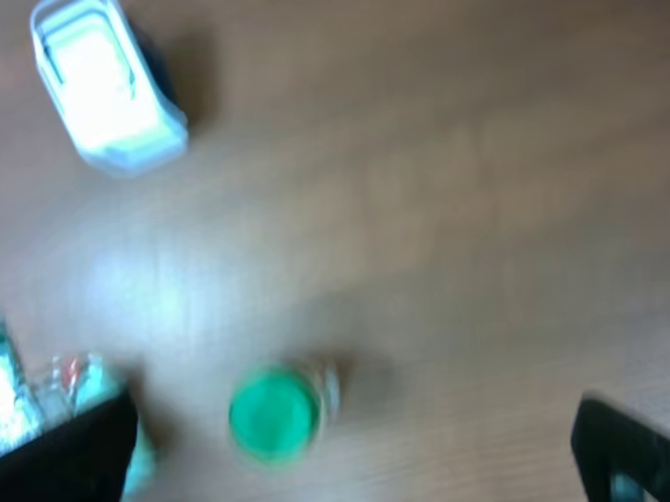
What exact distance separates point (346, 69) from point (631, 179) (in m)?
0.265

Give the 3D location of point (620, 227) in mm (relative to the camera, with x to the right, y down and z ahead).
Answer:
(229, -18, 351)

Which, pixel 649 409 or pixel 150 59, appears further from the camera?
pixel 150 59

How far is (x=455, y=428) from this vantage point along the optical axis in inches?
14.67

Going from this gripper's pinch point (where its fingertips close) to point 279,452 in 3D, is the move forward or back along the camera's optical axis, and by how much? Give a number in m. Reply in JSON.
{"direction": "forward", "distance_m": 0.231}

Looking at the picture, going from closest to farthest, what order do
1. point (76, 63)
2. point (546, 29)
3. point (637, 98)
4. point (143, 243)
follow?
point (637, 98) → point (546, 29) → point (76, 63) → point (143, 243)

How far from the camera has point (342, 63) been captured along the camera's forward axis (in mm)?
426

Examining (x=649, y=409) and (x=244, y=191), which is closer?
(x=649, y=409)

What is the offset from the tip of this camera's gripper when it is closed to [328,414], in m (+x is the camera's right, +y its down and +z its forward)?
(-0.009, 0.111, 0.306)

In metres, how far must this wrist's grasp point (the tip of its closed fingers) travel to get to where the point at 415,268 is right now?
0.305

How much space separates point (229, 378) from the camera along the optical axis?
43.0cm

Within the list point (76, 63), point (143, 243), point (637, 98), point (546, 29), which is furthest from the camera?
point (143, 243)

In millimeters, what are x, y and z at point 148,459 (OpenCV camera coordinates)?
(-180, 203, 445)

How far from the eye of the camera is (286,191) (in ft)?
1.412

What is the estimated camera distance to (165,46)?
1.582 ft

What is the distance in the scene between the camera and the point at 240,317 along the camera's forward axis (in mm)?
433

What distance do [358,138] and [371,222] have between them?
7.9 centimetres

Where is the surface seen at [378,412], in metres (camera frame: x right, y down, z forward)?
(0.038, 0.140, 0.390)

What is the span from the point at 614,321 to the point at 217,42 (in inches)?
17.75

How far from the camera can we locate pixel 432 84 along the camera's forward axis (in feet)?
1.317

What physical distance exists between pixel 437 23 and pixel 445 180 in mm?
147

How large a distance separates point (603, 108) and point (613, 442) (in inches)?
14.41

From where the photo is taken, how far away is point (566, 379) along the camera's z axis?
0.353 m

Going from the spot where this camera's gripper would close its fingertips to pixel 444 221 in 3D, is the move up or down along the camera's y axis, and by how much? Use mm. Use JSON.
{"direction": "up", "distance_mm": 61}

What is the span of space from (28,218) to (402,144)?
0.419 m

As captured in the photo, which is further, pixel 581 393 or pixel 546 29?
pixel 546 29

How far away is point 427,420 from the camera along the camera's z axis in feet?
1.243
